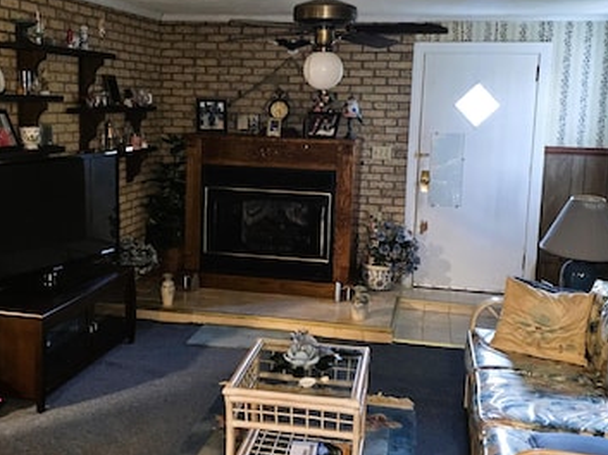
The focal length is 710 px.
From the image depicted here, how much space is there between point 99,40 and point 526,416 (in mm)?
3952

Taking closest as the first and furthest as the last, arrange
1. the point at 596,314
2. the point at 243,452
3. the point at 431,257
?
1. the point at 243,452
2. the point at 596,314
3. the point at 431,257

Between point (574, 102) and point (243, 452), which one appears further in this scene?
point (574, 102)

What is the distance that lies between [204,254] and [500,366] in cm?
304

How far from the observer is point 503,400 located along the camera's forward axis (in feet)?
10.7

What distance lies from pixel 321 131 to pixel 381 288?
4.56 feet

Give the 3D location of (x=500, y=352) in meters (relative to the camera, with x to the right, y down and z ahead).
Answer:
(1.04, 0.66, 3.87)

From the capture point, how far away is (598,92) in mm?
5753

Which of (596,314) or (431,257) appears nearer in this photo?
(596,314)

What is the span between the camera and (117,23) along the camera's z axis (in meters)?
5.53

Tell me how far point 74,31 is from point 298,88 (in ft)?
6.71

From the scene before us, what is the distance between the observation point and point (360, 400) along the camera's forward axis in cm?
301

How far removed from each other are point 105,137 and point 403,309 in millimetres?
2702

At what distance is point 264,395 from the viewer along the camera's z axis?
117 inches

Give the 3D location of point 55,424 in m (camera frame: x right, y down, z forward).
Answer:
(-1.28, 1.02, 3.68)

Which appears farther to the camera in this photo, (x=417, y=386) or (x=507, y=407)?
(x=417, y=386)

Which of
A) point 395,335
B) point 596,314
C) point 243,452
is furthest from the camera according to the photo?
point 395,335

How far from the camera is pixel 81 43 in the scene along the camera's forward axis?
4.78 m

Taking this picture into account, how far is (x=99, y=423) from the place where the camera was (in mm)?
3733

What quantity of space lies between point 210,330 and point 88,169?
4.87 feet

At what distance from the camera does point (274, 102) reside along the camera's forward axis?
6.11 meters

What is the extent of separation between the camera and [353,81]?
6.03 m

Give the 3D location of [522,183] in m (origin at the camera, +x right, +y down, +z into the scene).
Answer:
(1.80, -0.37, 5.95)
